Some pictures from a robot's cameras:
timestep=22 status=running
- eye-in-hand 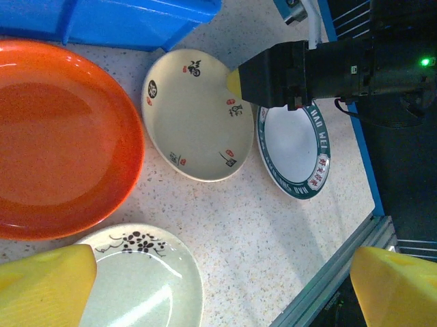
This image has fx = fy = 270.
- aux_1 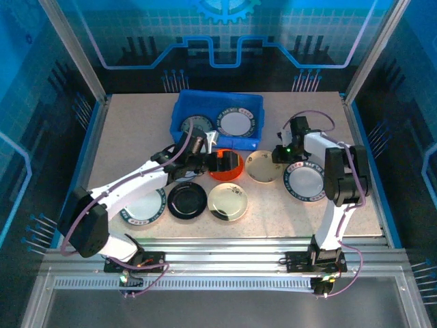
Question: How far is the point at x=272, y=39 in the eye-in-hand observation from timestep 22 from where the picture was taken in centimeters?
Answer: 43.2 cm

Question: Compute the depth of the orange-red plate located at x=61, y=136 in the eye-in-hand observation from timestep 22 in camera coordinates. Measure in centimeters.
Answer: 21.7 cm

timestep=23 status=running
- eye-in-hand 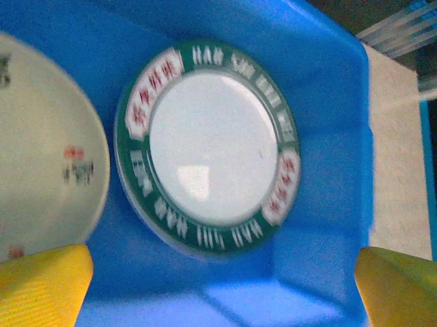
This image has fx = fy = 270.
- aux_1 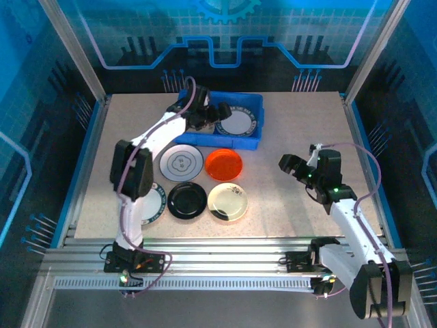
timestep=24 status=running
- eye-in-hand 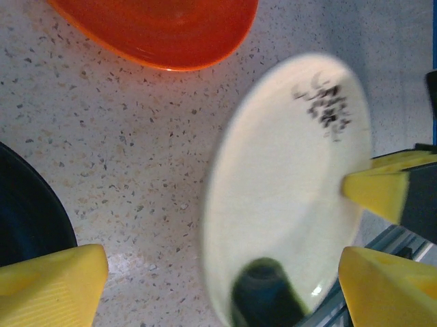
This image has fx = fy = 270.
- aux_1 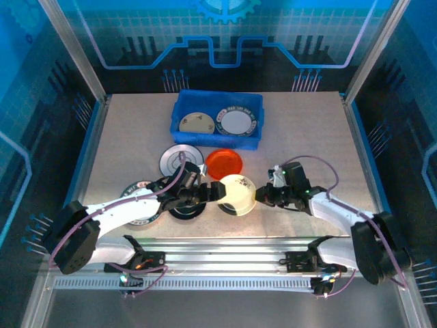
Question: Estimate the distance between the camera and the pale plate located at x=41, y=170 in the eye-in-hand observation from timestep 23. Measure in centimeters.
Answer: 16.8 cm

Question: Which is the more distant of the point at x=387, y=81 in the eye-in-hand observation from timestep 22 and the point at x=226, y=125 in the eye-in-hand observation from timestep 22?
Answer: The point at x=226, y=125 in the eye-in-hand observation from timestep 22

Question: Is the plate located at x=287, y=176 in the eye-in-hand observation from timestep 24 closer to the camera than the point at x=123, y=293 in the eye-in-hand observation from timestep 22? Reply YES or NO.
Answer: YES

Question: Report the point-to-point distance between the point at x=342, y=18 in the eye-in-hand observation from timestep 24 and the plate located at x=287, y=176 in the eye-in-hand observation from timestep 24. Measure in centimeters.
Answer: 23.0 cm

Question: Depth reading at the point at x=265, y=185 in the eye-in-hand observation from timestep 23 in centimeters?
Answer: 24.9 cm

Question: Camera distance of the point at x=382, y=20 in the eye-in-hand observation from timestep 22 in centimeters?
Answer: 23.0 cm

